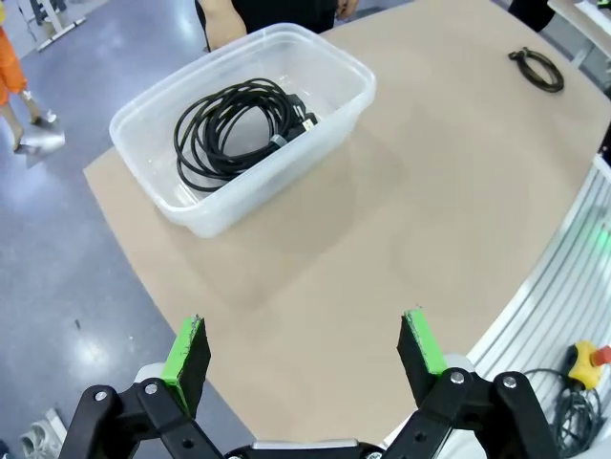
Which is more close to camera, the point at 407,90 or the point at 158,216?

The point at 158,216 is closer to the camera.

Which is more close to camera, the point at 203,181 or the point at 470,70?

The point at 203,181 is closer to the camera.

Which is more close to camera, the point at 59,96 or the point at 221,112?

The point at 221,112 is closer to the camera.

